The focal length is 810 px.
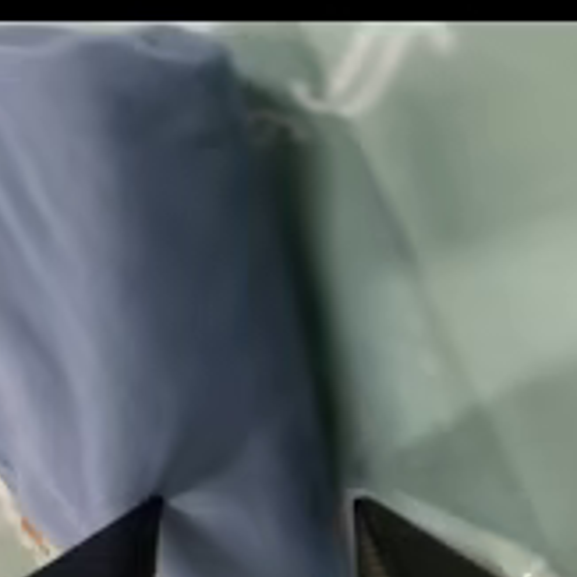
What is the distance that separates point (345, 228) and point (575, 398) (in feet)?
0.156

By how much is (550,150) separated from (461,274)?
0.025 m

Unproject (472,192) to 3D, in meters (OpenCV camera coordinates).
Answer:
(0.025, -0.013, 0.114)

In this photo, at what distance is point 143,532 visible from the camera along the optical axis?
165mm

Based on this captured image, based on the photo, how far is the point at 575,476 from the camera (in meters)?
0.122

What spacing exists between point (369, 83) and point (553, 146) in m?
0.032

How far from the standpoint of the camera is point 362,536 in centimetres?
18.1

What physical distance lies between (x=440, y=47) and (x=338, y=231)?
4.1 cm

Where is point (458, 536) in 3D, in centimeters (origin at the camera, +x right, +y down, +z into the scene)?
(3.3, 4.8, 15.5)

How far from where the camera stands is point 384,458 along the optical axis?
16.3 cm

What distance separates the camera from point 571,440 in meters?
0.120

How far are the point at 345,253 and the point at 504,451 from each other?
43 millimetres

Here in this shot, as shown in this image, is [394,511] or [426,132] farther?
[394,511]

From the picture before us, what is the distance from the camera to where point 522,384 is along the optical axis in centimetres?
12.5

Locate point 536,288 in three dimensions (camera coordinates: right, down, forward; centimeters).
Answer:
(3.4, 0.0, 11.3)

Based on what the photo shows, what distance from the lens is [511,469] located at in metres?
0.135

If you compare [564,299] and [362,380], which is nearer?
[564,299]

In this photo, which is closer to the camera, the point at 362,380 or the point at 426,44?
the point at 426,44

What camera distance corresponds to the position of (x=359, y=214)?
5.38 inches

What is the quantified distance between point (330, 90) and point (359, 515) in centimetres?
10.0

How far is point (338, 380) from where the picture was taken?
16.3 cm
